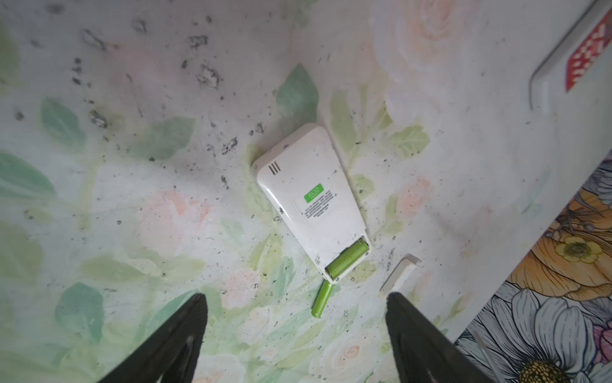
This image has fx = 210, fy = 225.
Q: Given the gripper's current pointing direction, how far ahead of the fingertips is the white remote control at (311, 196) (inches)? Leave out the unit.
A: 2.8
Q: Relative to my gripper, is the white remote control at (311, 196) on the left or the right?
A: right
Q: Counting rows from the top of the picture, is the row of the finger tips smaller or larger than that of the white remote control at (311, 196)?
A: larger
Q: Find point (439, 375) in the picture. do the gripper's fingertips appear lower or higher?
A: higher
